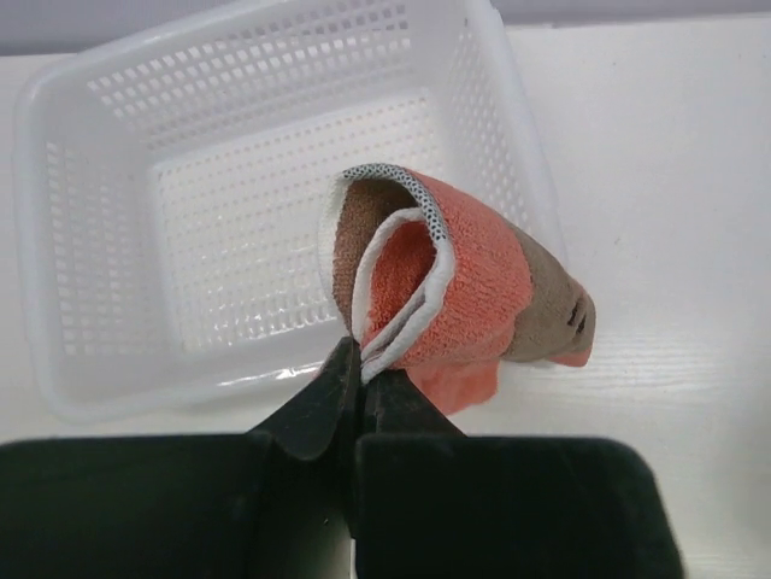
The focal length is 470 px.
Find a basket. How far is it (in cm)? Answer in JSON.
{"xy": [181, 147], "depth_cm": 42.0}
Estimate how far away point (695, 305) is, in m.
0.355
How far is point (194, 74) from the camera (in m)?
0.365
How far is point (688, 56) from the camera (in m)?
0.388
